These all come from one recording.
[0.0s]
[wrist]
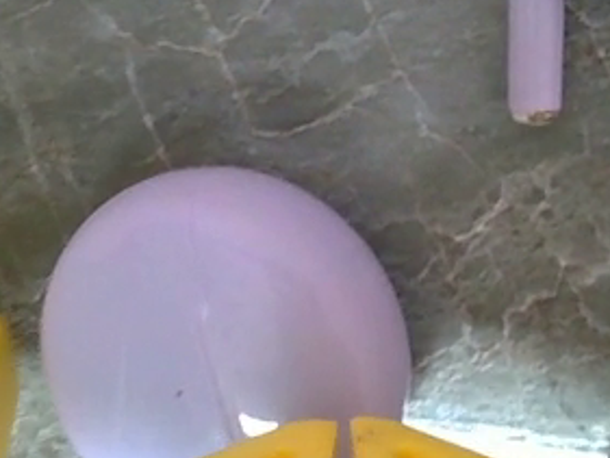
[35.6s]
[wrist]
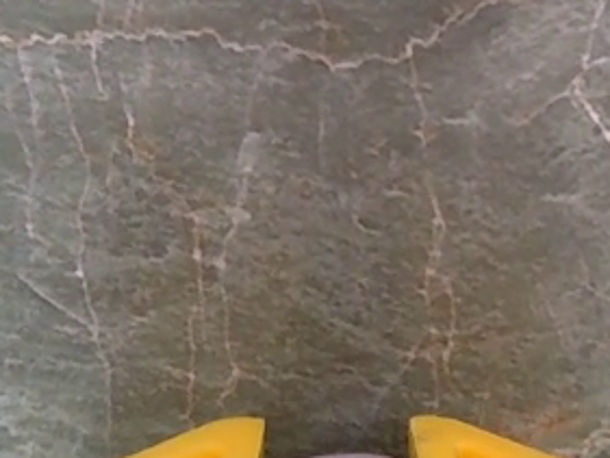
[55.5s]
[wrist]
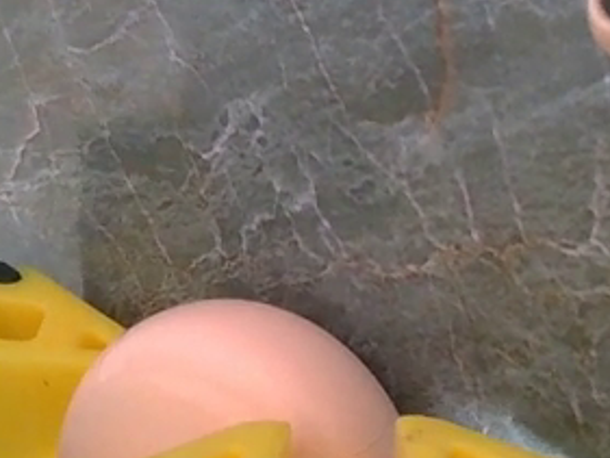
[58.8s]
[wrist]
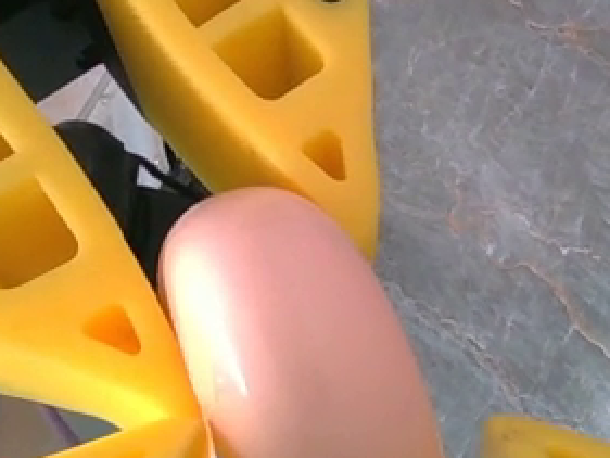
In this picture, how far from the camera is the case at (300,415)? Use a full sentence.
Measured from the camera, the case at (300,415) is 79 millimeters away.
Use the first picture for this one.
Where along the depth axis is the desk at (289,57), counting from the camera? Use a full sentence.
Measured from the camera, the desk at (289,57) is 110 millimeters away.
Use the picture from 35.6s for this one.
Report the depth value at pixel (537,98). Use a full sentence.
Measured from the camera, pixel (537,98) is 82 millimeters away.
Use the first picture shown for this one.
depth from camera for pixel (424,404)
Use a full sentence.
The range from the camera to pixel (424,404) is 117 millimeters.
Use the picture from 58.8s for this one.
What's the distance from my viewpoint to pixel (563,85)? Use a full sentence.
Looking through the camera, pixel (563,85) is about 360 millimeters away.
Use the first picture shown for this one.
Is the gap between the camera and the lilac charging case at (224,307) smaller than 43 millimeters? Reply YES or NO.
NO
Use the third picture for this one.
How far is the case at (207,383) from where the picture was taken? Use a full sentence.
The picture puts the case at (207,383) at a depth of 103 millimeters.
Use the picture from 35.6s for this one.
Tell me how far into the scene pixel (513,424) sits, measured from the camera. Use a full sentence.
The depth of pixel (513,424) is 95 millimeters.
